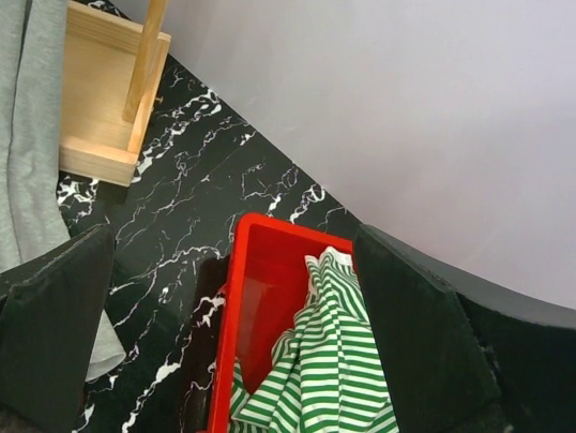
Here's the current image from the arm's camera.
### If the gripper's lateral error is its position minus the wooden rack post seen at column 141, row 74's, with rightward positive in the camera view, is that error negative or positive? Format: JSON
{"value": "positive"}

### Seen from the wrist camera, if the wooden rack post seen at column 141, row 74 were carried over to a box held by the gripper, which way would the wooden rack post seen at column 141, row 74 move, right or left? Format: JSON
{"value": "right"}

